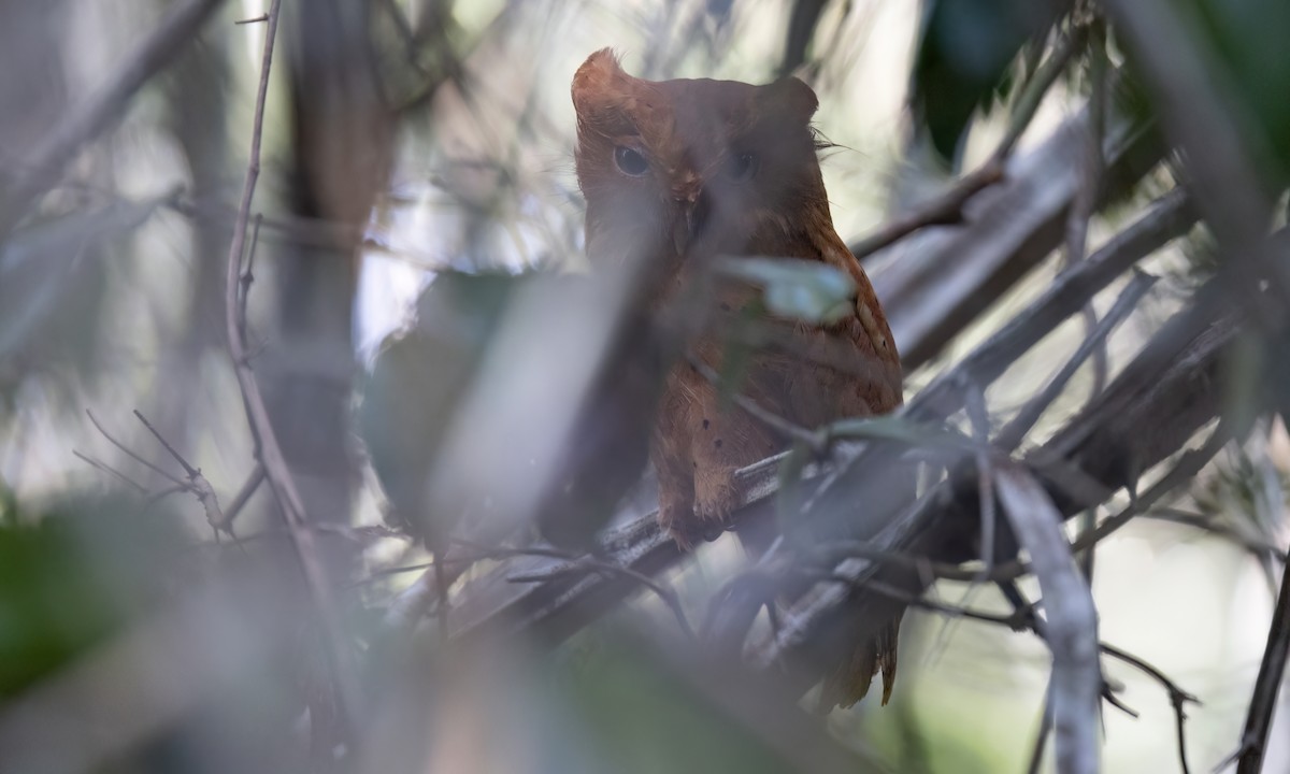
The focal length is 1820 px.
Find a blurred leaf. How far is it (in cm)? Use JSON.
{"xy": [427, 388], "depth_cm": 46.1}
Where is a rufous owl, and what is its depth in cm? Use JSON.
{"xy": [702, 214], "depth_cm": 54.1}
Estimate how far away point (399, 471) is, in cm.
45.9
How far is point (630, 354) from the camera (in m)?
0.490
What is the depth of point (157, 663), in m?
0.466
